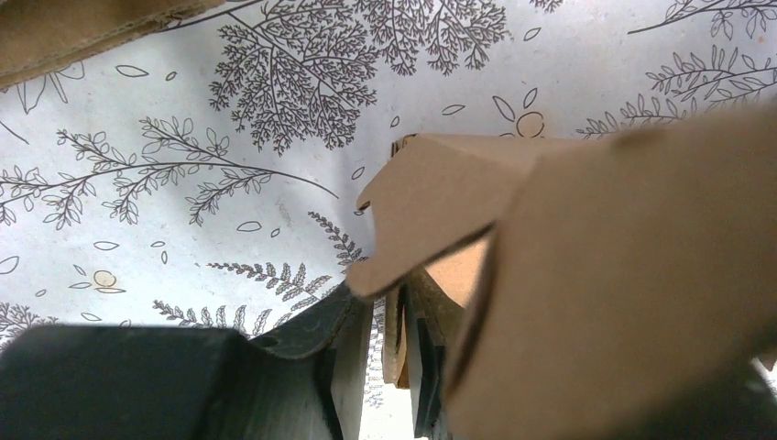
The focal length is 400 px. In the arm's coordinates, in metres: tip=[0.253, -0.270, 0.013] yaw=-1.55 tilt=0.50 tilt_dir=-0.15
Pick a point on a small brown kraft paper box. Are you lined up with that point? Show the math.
Small brown kraft paper box: at (55, 31)
Where the gripper would land: (383, 269)
Offset right in the image ≈ -0.072 m
Offset up in the image ≈ 0.080 m
Image right, in the arm's axes = (cos(yaw), sin(yaw)) = (cos(-1.55), sin(-1.55)) = (0.021, -1.000)
Image up, in the arm's axes = (-sin(yaw), cos(yaw)) = (1.000, 0.021)
Move = offset right × image right + offset up × image up = -0.072 × (0.021, -1.000) + 0.080 × (1.000, 0.021) = (0.078, 0.074) m
Goal = tip + move = (0.253, -0.270) + (0.078, 0.074) = (0.331, -0.196) m
Length of the move = √(0.078² + 0.074²) = 0.108 m
Lined up (within 0.02 m)? 0.108 ≥ 0.02, so no
